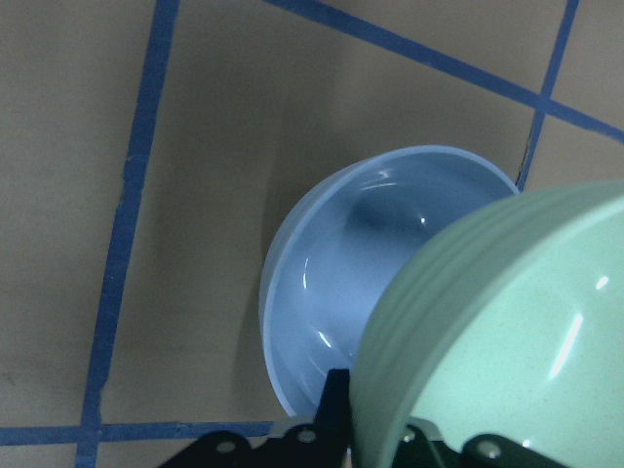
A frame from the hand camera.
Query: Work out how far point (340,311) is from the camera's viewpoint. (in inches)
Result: About 10.5in
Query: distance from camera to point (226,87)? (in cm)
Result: About 22.6cm
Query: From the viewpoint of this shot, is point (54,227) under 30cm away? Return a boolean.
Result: True
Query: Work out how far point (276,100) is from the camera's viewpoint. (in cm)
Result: About 23.6cm
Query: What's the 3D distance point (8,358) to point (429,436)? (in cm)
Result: About 20.3cm
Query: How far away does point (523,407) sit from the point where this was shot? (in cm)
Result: About 17.0cm
